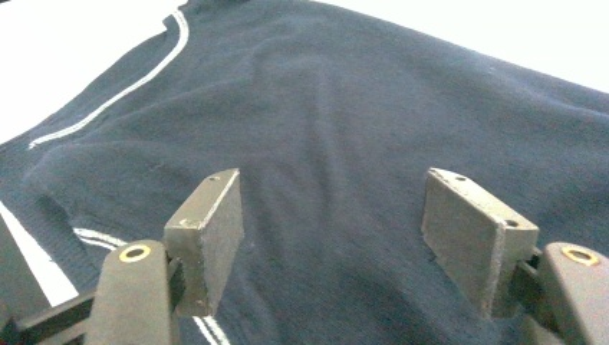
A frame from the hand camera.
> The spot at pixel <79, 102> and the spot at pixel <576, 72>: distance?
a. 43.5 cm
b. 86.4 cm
a. 43.5 cm
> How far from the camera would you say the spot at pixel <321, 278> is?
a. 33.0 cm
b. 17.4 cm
b. 17.4 cm
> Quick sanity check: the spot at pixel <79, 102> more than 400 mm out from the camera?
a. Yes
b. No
b. No
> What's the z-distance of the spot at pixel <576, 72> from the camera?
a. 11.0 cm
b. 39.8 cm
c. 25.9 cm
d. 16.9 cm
c. 25.9 cm
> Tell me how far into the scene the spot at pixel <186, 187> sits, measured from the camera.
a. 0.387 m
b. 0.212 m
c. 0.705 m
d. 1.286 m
b. 0.212 m
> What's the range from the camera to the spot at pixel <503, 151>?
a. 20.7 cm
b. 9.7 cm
a. 20.7 cm
